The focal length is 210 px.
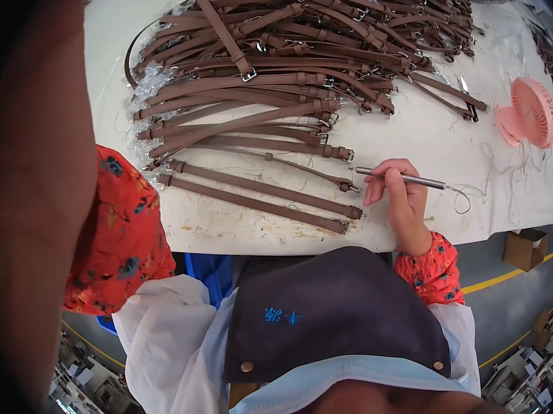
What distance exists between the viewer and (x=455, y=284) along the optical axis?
0.245m

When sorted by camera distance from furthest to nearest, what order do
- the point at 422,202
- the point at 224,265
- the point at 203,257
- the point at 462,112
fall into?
the point at 224,265, the point at 203,257, the point at 462,112, the point at 422,202

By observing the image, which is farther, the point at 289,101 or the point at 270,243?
the point at 270,243

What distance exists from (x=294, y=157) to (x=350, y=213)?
4.77 inches

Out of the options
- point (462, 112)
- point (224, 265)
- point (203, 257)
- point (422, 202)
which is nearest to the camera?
point (422, 202)

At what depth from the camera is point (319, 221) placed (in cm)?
31.7

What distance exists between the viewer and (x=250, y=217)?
33.9cm

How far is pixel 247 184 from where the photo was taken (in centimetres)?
33.5

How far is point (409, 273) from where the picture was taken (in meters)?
0.275

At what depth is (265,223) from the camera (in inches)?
13.27

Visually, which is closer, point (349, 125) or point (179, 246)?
point (349, 125)

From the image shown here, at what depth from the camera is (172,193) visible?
352 mm

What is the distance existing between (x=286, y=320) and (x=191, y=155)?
29.1 cm

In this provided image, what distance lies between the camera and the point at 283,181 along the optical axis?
0.327m

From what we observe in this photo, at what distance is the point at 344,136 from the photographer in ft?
1.007

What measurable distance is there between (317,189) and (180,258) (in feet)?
1.639

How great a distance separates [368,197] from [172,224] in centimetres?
33.0

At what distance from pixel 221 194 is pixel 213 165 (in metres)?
0.051

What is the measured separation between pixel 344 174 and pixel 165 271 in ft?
0.929

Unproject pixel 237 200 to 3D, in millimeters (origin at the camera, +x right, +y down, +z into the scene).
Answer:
(-63, -11, 339)

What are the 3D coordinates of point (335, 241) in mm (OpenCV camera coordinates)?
(93, 54, 324)

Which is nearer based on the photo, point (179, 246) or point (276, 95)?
point (276, 95)

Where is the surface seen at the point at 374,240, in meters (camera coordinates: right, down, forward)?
(0.159, 0.056, 0.318)
